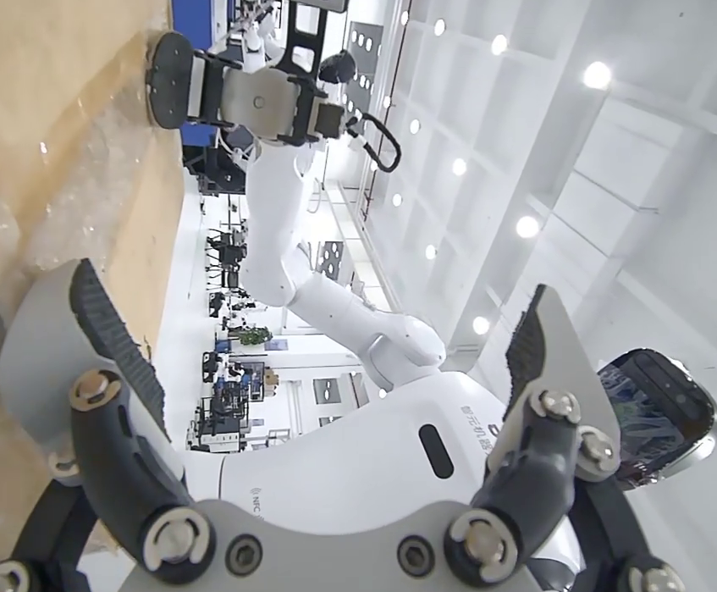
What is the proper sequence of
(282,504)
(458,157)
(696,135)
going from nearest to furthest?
(282,504), (696,135), (458,157)

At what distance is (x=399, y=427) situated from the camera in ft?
1.774

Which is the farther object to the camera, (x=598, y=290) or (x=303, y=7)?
(x=598, y=290)

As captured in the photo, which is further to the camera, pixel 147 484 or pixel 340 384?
pixel 340 384

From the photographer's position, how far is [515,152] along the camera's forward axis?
5470 millimetres

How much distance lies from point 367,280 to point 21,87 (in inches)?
333.86

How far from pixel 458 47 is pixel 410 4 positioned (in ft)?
6.296

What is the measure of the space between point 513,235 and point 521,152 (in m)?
1.140

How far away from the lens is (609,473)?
81 mm

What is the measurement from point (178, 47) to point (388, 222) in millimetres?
8298

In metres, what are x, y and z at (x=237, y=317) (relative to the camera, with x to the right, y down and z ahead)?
(-2.340, 0.413, 7.752)

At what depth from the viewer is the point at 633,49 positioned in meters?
4.057

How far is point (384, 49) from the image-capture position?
24.774ft

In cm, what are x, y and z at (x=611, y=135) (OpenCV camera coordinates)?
(277.3, -174.9, 443.8)

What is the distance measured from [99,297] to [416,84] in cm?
816.5

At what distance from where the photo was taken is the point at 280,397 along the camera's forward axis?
7.675m

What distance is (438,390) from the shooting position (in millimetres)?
576

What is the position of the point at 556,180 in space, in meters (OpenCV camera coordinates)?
(2.637, -1.533, 5.453)

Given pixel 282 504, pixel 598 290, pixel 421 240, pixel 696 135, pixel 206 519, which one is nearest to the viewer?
pixel 206 519

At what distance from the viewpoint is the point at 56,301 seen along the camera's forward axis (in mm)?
80

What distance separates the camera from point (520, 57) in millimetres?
5186

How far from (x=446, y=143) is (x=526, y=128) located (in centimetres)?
156.4

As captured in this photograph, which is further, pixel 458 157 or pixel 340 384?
pixel 340 384
